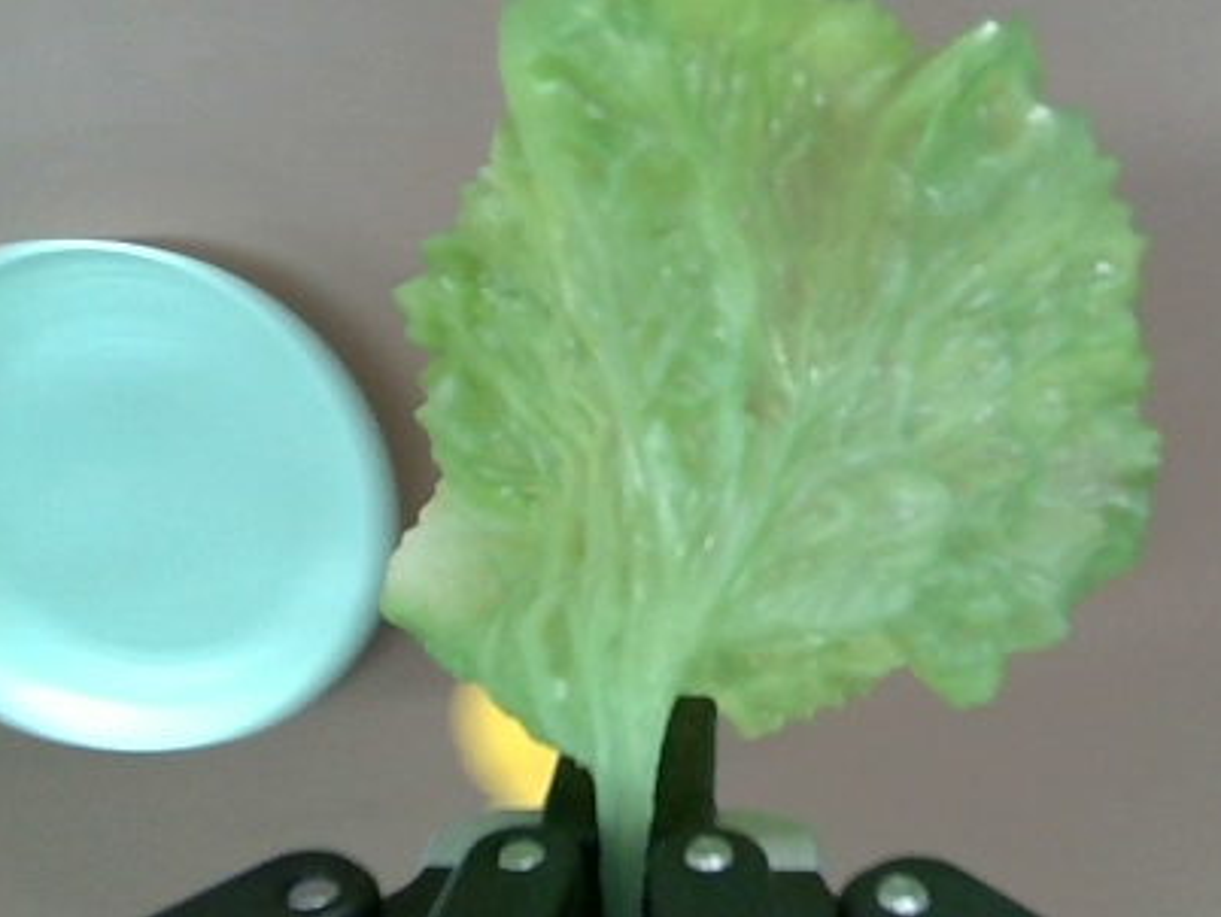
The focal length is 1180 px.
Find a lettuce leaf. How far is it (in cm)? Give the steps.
Position in the image: (782, 399)
Edge pixels: (433, 652), (1037, 58)
Span in pixels = √((1037 - 433)² + (652 - 58)²) = 847 px
Physical span ≈ 10.1 cm
Distance from the camera = focal length · physical span / span in pixels = 1180 · 10.1 / 847 = 14.1 cm
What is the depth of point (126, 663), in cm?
46.0
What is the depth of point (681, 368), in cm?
13.4
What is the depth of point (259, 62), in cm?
41.7
